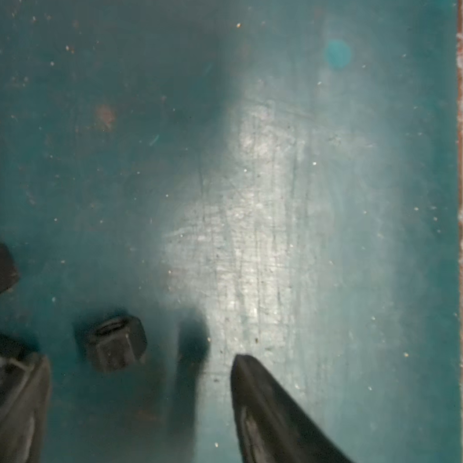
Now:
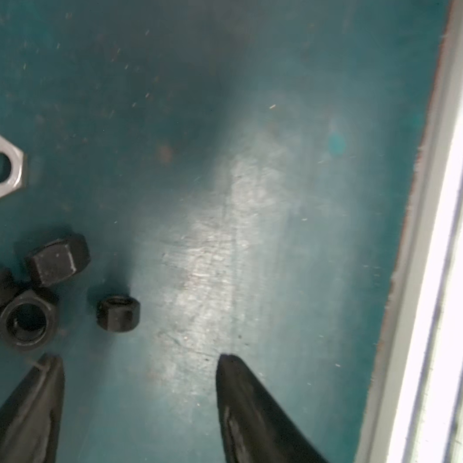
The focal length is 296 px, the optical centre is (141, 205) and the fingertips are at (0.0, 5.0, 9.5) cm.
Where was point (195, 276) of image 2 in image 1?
[177, 270]
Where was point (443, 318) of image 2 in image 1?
out of view
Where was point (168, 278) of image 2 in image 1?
[142, 280]
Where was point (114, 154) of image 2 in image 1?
[37, 131]
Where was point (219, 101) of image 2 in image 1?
[164, 35]
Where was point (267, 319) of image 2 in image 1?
[291, 309]
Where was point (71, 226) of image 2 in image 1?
out of view
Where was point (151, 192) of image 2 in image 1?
[96, 171]
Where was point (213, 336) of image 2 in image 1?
[219, 346]
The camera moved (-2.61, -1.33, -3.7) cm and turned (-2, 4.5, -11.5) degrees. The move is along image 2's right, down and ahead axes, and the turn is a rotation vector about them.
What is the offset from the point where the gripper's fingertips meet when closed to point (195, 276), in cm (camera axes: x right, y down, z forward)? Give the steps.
Match in image 1: (177, 270)
Lens distortion: small
Without the rotation = (177, 270) rotated by (2, -4.5, 11.5) degrees = (141, 263)
Parallax in x = 141 - 195 = -54 px
Pixels from centre = 141 - 141 = 0 px
Depth = (focal length * move right - pixels from centre * move ahead) / parallax = (296 * (-2.61) - 0 * (-3.7)) / (-54) = (-772.56 - 0) / (-54) = -772.56 / (-54) = 14.3 cm
Right of the camera: about 2.6 cm
Down from the camera: about 3.2 cm
From the fingertips = (right, down, depth) - fingertips = (2.6, 3.2, 14.3) - (0.0, 5.0, 9.5) = (2.6, -1.8, 4.8) cm
Would the fingertips close on that exact spot? no
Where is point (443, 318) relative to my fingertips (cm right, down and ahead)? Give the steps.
Match in image 1: out of view, so can't triangulate
Depth by eye: about 17.4 cm
Right of the camera: about 17.9 cm
Down from the camera: about 6.3 cm
From the fingertips = (right, down, depth) - fingertips = (17.9, 6.3, 17.4) - (0.0, 5.0, 9.5) = (17.9, 1.3, 7.9) cm
Would the fingertips close on that exact spot? no
